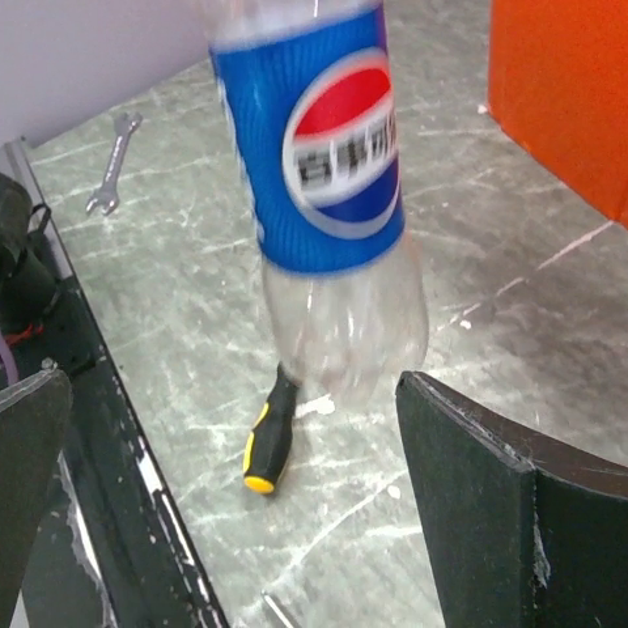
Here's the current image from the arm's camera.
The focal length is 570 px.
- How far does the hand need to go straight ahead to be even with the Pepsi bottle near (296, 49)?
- ~6.8 cm
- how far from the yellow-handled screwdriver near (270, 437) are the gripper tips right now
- ~24.8 cm
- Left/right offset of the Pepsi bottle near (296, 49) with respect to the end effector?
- right 1.6 cm
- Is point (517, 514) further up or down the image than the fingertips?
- down
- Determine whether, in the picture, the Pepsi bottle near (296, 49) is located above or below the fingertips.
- above
